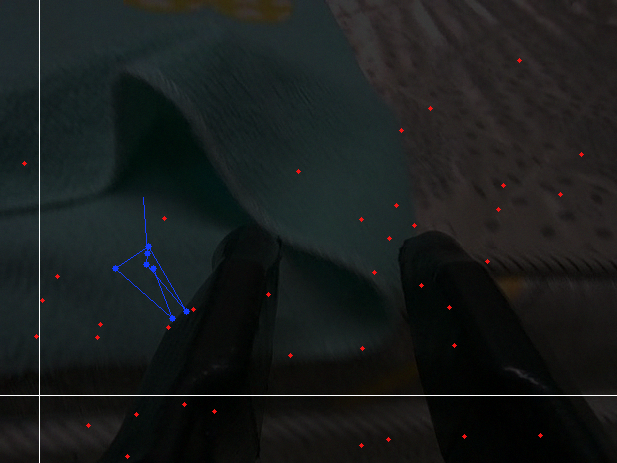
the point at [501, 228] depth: 162 millimetres
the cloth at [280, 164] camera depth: 115 millimetres
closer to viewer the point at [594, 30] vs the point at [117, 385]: the point at [117, 385]
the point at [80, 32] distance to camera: 205 millimetres
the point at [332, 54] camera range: 247 millimetres
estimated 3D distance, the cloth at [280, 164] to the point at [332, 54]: 162 millimetres
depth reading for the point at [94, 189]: 110 millimetres
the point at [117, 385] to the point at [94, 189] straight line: 61 millimetres
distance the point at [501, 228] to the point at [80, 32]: 226 millimetres
